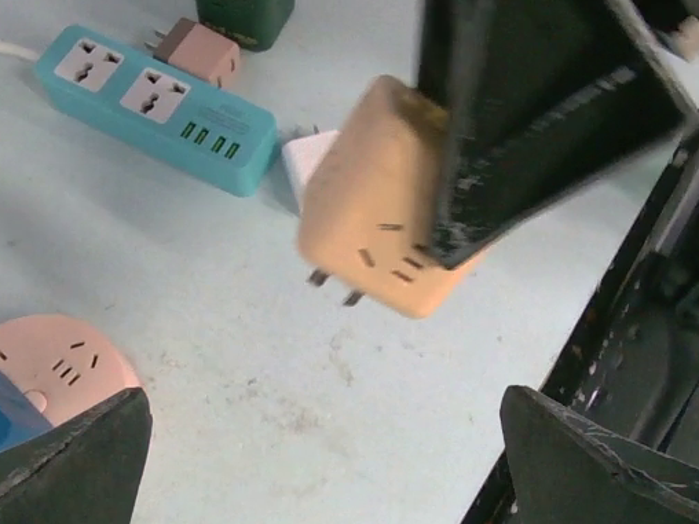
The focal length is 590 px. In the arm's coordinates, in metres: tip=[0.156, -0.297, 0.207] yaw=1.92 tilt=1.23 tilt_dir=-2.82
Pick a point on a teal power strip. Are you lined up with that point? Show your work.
Teal power strip: pixel (131, 95)
Spot straight below the gripper: (305, 481)
Offset right in the image ≈ -0.114 m
Offset up in the image ≈ 0.234 m
Image right, in the arm's axes = (cos(yaw), sin(yaw)) = (cos(1.92), sin(1.92)) = (-0.342, 0.940)
Image up, in the arm's axes = (-sin(yaw), cos(yaw)) = (-0.940, -0.342)
Move = offset right × image right + offset up × image up = -0.114 × (-0.342, 0.940) + 0.234 × (-0.940, -0.342) = (-0.181, -0.187) m
Target = tip + move = (0.156, -0.297) + (-0.181, -0.187) = (-0.025, -0.484) m
Distance to move = √((-0.181)² + (-0.187)²) = 0.260 m
Lined up (within 0.02 m)? 0.260 ≥ 0.02, so no
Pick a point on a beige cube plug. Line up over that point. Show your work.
Beige cube plug: pixel (369, 194)
Spot straight below the gripper: (305, 481)
Offset right in the image ≈ 0.014 m
Offset up in the image ≈ 0.067 m
Image right, in the arm's axes = (cos(yaw), sin(yaw)) = (cos(1.92), sin(1.92)) = (-0.342, 0.940)
Image up, in the arm's axes = (-sin(yaw), cos(yaw)) = (-0.940, -0.342)
Move = offset right × image right + offset up × image up = 0.014 × (-0.342, 0.940) + 0.067 × (-0.940, -0.342) = (-0.068, -0.010) m
Target = tip + move = (0.156, -0.297) + (-0.068, -0.010) = (0.088, -0.307) m
Distance to move = √((-0.068)² + (-0.010)²) = 0.069 m
Lined up to begin with (within 0.02 m)? 0.069 ≥ 0.02, so no
